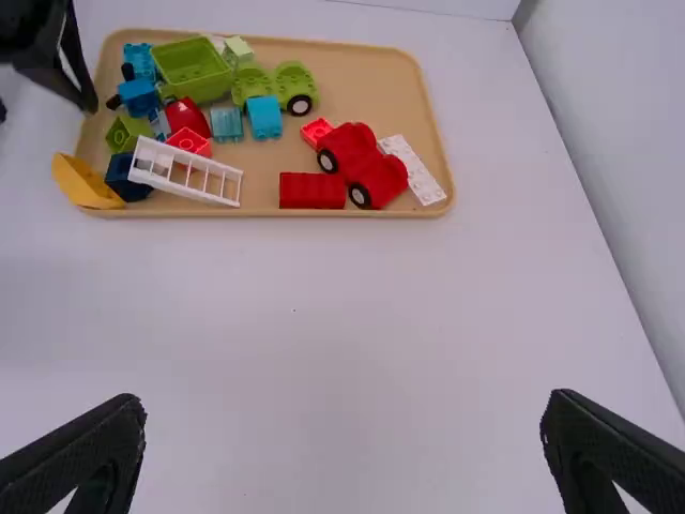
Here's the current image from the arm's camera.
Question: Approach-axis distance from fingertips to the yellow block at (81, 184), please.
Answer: Approximately 27.3 centimetres.

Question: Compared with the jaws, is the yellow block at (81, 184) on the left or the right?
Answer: Left.

